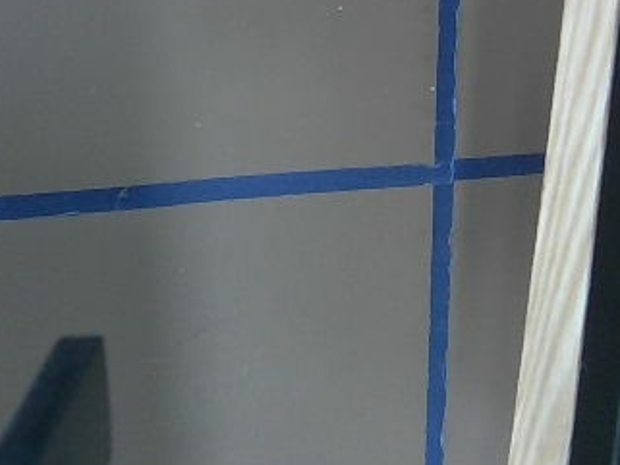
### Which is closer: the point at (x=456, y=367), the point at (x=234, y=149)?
The point at (x=234, y=149) is closer.

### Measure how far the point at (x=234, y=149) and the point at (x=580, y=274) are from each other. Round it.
About 19 centimetres.

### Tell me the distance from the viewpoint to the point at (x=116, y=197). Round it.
Looks like 36 centimetres.

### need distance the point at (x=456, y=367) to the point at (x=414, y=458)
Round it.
5 centimetres

